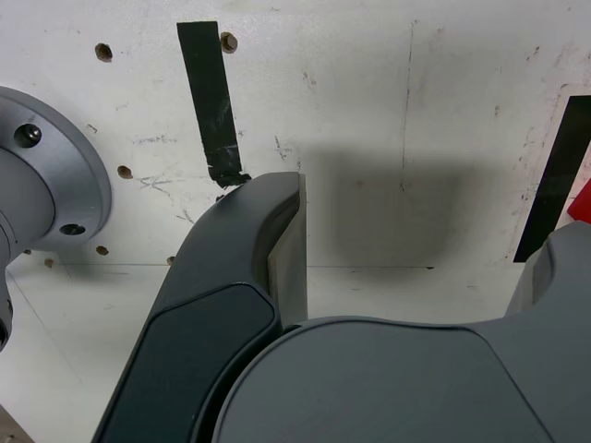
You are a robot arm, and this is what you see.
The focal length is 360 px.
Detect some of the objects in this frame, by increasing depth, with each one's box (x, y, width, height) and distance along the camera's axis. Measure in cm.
black tape strip: [177, 22, 74, 165]; 17.4 cm
black tape strip: [513, 96, 78, 166]; 18.4 cm
red object: [567, 180, 24, 43]; 20.3 cm

